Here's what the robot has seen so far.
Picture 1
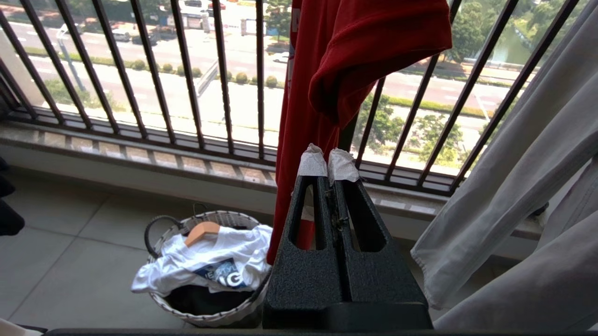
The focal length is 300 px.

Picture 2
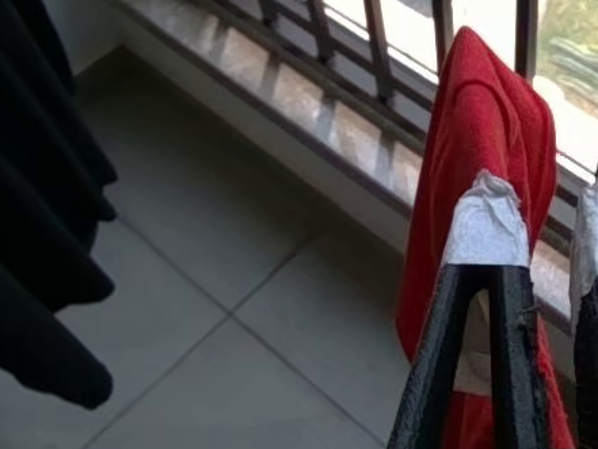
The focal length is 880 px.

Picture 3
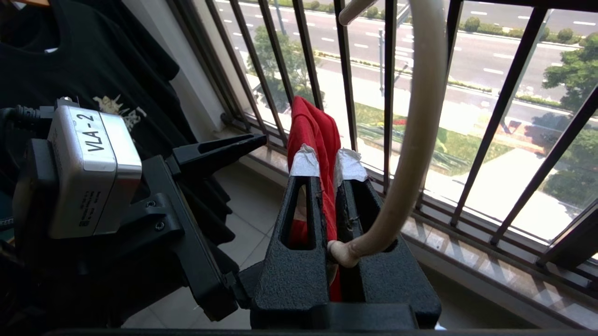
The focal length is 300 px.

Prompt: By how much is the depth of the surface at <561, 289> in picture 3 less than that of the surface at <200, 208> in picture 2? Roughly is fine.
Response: 79 cm

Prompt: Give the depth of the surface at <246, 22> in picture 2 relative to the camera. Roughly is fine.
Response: 150 cm

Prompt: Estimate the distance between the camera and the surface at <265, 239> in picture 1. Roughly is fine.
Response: 87 cm

